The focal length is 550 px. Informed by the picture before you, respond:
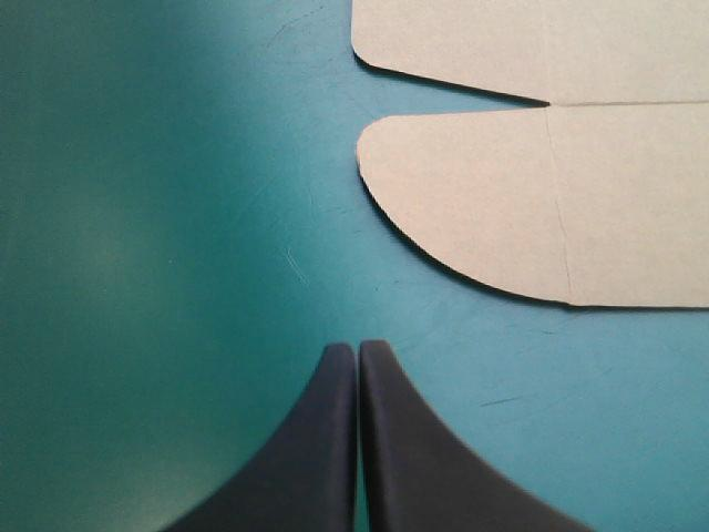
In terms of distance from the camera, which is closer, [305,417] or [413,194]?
[305,417]

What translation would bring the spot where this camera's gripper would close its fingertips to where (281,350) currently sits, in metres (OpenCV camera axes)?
(-0.031, 0.017, 0.115)

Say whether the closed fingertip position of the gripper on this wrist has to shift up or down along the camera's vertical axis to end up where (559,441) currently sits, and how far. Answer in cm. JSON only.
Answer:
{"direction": "down", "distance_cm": 4.6}

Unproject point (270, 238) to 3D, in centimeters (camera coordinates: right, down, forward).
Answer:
(-3.7, 0.0, 25.5)

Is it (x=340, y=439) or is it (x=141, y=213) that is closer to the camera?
(x=340, y=439)

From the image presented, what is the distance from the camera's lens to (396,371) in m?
0.10

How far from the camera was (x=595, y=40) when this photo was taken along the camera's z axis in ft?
0.92

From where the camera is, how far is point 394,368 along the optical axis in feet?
0.34

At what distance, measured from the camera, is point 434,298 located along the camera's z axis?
238 mm

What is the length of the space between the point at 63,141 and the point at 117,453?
0.16 meters

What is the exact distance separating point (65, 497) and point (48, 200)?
13.9cm

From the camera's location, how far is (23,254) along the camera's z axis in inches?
10.39

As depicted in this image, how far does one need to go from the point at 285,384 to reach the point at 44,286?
0.406 feet

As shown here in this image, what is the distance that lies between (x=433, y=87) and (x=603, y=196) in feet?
0.32

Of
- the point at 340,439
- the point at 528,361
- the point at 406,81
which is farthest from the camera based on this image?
the point at 406,81

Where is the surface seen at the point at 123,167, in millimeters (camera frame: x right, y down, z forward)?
(-114, -36, 278)

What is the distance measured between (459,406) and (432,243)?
0.232 feet

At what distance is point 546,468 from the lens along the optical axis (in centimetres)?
20.9

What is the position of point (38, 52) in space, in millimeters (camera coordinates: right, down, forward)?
(-176, -105, 313)

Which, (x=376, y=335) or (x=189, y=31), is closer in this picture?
(x=376, y=335)

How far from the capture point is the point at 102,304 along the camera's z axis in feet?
0.82

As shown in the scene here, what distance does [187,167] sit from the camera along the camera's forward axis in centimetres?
27.4

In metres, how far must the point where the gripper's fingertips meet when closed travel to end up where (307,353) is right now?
0.12

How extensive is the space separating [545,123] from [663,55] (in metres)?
0.07

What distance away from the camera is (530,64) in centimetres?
27.9

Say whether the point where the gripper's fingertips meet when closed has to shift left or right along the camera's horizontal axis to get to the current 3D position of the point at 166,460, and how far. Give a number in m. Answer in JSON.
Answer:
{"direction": "left", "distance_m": 0.075}

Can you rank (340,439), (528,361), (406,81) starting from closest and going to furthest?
1. (340,439)
2. (528,361)
3. (406,81)
